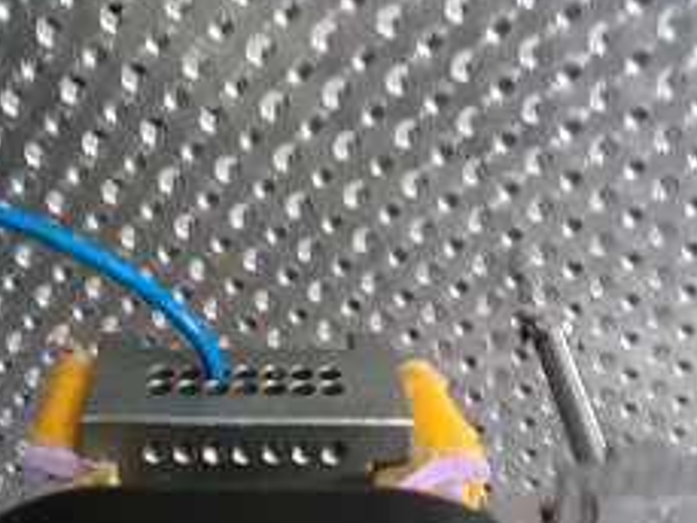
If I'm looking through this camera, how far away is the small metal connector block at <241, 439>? Roughly 4.4 inches from the viewpoint.
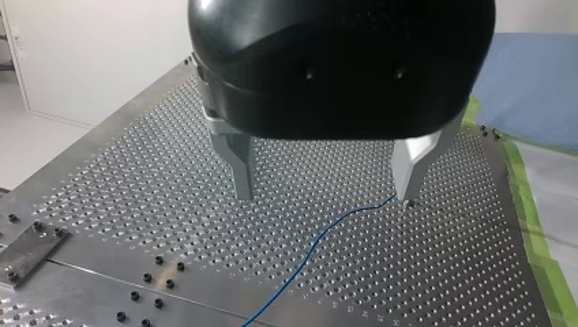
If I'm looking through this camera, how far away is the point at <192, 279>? Roughly 20.9 inches from the viewpoint.
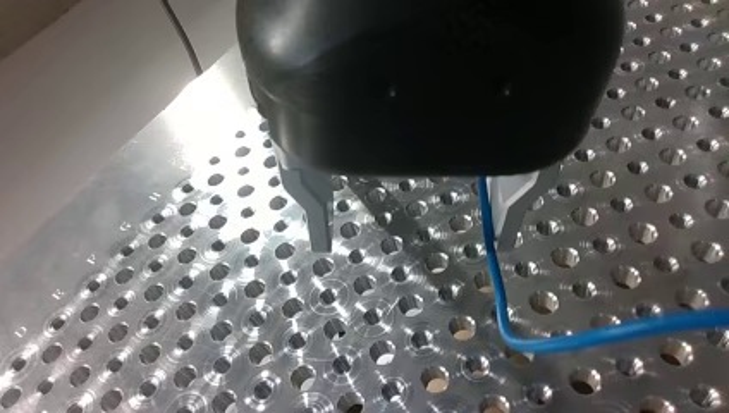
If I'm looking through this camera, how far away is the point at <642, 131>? Roughly 8.4 inches from the viewpoint.
